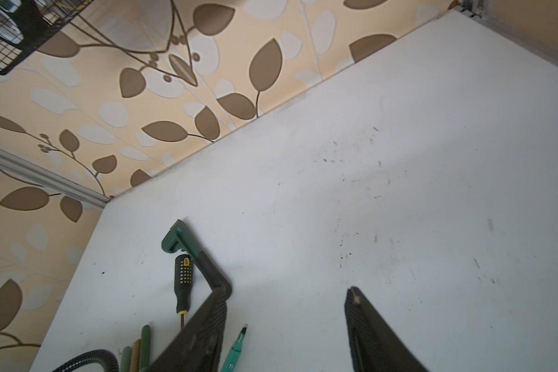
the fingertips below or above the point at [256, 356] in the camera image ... above
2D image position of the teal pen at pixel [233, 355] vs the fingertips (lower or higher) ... lower
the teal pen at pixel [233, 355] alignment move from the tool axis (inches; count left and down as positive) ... [2.6, 8.9]
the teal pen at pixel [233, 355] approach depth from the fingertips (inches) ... 3.4
